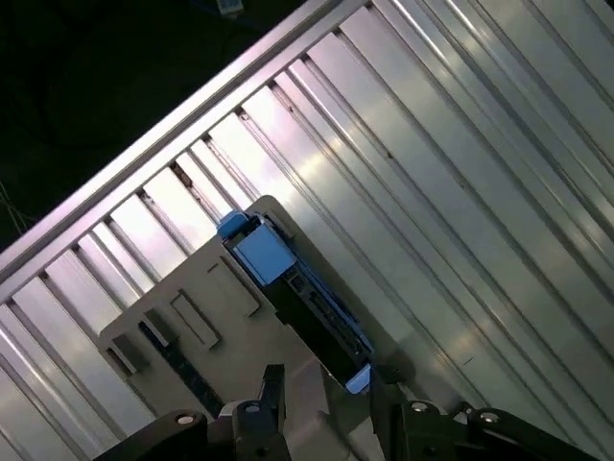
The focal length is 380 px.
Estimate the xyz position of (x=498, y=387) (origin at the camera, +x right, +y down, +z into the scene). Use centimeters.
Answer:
(18.3, 14.4, 35.7)

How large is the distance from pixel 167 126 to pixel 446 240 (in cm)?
28.3

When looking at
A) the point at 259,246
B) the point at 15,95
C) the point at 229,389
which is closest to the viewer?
the point at 259,246

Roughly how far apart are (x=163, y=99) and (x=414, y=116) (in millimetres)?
1036

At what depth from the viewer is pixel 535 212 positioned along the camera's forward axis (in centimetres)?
35.9

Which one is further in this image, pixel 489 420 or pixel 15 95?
pixel 15 95

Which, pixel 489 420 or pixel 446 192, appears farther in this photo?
pixel 446 192

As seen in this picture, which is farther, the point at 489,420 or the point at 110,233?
the point at 110,233

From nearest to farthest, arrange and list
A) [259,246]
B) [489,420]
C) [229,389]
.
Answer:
[489,420] < [259,246] < [229,389]

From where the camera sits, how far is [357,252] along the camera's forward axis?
35.9cm

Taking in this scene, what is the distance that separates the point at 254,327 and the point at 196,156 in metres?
0.168

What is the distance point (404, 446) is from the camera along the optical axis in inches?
3.93

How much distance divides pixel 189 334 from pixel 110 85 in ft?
3.696

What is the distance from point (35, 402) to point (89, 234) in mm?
165

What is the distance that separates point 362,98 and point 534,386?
318mm

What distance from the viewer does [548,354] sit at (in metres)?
0.361

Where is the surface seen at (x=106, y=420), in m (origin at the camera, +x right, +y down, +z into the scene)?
(-0.185, 0.173, 0.353)

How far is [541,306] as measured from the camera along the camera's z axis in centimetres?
35.8

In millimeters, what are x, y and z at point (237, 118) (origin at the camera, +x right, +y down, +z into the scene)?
(-63, -109, 357)

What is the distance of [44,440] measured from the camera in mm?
351

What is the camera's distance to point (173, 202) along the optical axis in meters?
0.356

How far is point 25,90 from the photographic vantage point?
1172mm

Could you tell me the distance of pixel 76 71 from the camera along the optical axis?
1174 mm
